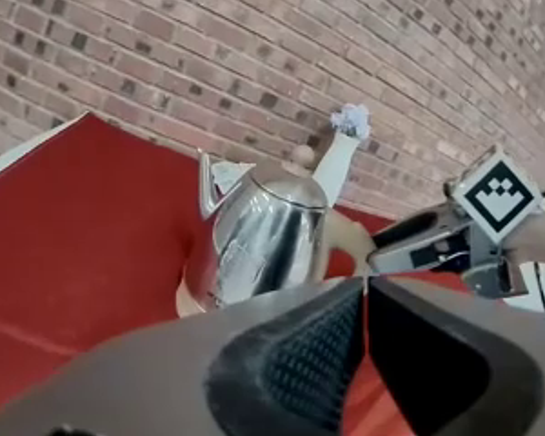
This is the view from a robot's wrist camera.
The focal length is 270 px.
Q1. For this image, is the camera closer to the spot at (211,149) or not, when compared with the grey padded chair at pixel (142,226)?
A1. I can't find the grey padded chair in this picture.

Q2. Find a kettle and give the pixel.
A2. (257,233)

